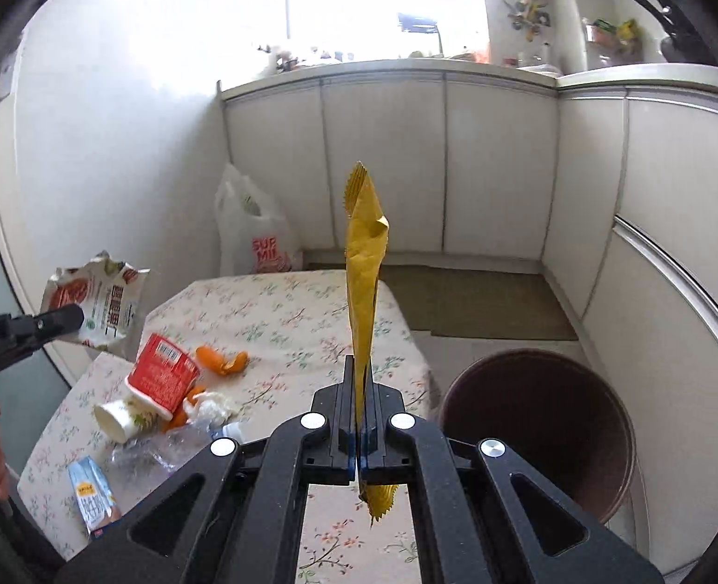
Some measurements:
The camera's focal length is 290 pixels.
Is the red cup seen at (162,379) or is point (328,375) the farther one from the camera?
point (328,375)
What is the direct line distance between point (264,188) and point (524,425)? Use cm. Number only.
108.6
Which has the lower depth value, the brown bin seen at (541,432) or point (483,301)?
brown bin seen at (541,432)
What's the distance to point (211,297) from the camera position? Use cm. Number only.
55.5
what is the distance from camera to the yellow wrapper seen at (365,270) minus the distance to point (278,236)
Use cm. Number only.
-86.2
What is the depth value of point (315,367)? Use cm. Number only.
37.7
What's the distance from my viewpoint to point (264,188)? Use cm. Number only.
101.2
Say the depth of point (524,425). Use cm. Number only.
36.4
